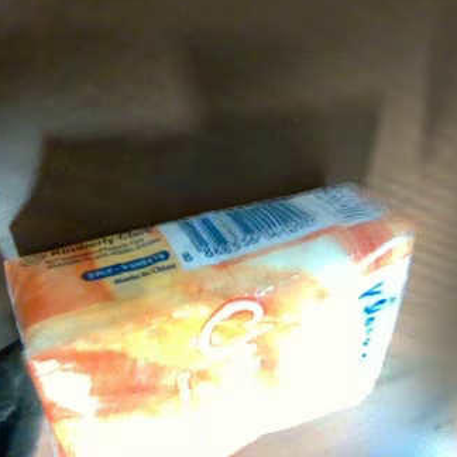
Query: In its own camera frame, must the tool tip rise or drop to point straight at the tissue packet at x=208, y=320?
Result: up
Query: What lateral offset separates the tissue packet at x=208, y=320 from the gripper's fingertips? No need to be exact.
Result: 7mm to the left
